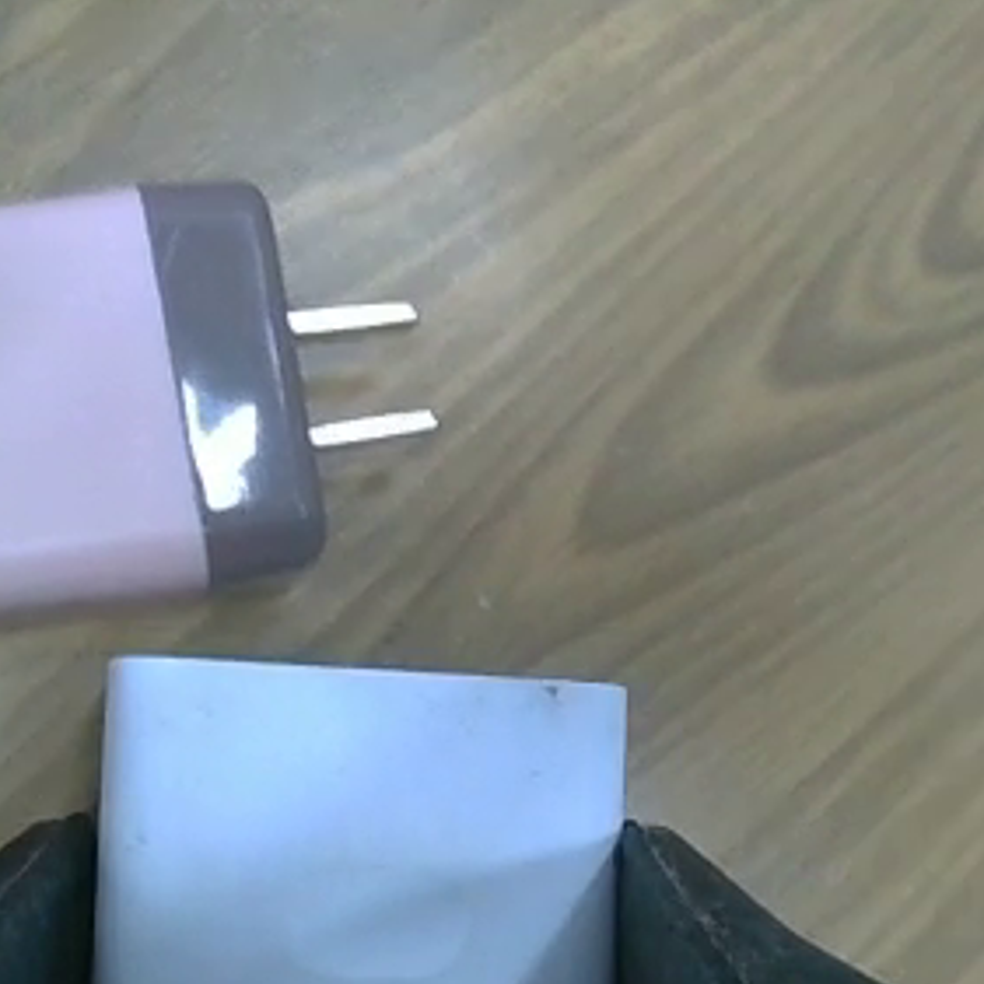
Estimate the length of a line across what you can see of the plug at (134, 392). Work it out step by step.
Real size ~ 4.1 cm
Edges: (102, 192), (168, 596)
Size in pixels = sqrt((168 - 102)**2 + (596 - 192)**2) = 409 px
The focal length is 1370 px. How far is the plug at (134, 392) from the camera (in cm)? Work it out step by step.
Depth = focal length * real size / size in pixels = 1370 * 4.1 / 409 = 13.7 cm
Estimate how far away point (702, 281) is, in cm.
18.0
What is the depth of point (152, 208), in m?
0.137
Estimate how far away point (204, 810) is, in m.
0.130
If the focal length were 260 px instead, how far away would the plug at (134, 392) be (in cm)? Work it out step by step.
Depth = focal length * real size / size in pixels = 260 * 4.1 / 409 = 2.6 cm
